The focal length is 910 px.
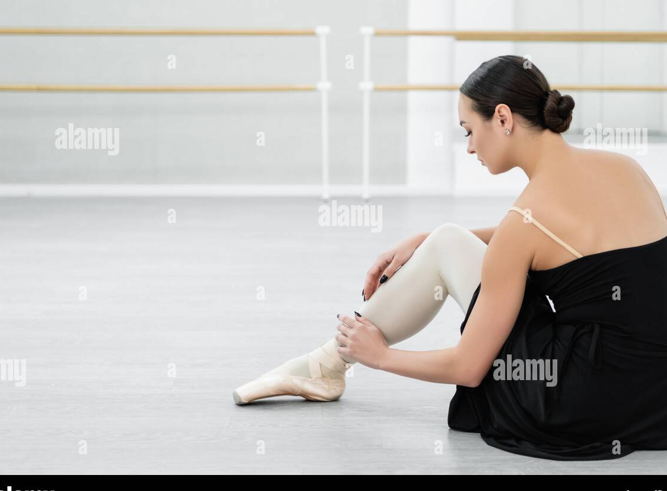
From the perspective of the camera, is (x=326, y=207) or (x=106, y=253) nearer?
(x=106, y=253)

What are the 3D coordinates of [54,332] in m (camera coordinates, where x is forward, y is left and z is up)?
(2.08, 0.64, -0.20)

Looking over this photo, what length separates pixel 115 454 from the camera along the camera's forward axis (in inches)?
51.9

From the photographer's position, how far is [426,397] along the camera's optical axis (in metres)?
1.60

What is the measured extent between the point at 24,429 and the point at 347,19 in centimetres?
399

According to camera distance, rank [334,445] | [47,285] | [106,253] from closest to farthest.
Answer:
[334,445], [47,285], [106,253]

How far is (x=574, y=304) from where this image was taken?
4.03 ft

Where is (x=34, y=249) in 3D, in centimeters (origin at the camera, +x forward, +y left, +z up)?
(324, 106, -1)

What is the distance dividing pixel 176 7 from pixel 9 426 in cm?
395

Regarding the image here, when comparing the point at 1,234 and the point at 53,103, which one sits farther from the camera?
the point at 53,103

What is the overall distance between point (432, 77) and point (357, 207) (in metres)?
1.04

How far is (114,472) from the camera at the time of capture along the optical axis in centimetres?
124

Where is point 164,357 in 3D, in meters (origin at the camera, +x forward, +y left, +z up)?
(1.88, 0.35, -0.23)

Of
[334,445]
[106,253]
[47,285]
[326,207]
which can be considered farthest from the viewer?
[326,207]

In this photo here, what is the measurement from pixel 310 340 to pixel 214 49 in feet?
11.0

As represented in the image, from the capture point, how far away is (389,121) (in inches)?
202

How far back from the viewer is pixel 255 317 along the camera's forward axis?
7.29 feet

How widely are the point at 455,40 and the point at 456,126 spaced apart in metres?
0.51

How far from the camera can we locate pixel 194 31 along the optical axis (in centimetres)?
452

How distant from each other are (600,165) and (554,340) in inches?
9.7

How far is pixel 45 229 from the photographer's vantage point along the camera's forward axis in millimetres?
3761

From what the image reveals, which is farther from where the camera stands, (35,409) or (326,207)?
(326,207)
